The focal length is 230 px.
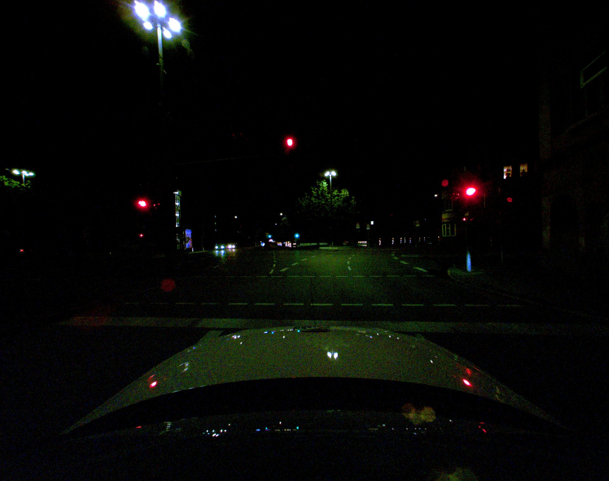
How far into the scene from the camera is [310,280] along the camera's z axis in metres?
8.60

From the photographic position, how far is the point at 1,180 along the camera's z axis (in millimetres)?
28852

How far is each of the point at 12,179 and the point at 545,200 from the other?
165ft

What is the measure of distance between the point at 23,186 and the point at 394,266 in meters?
46.0

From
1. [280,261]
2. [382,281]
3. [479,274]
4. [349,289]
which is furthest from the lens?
[280,261]

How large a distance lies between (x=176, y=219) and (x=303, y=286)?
2882 inches

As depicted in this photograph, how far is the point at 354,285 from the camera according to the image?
7.45 m

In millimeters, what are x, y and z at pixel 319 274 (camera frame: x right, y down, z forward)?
(486, 1548, 10009)

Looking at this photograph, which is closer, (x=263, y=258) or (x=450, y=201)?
(x=263, y=258)

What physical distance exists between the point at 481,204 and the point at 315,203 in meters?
32.4

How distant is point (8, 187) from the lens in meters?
28.9

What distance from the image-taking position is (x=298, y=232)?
56.8m

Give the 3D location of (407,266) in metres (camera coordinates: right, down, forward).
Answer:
(5.27, 1.42, 12.10)

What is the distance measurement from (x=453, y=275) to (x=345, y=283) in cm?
455

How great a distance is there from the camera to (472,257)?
50.5 feet

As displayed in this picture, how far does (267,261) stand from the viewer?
17.3 m

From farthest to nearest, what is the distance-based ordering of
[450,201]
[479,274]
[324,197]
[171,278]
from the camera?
[324,197], [450,201], [171,278], [479,274]

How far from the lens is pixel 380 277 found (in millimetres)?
9007

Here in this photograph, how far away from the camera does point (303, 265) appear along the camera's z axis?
13.6m

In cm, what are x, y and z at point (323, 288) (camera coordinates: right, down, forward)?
(47, 154, 720)

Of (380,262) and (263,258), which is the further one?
(263,258)

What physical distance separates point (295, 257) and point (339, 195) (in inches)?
1060

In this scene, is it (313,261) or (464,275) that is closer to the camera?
(464,275)
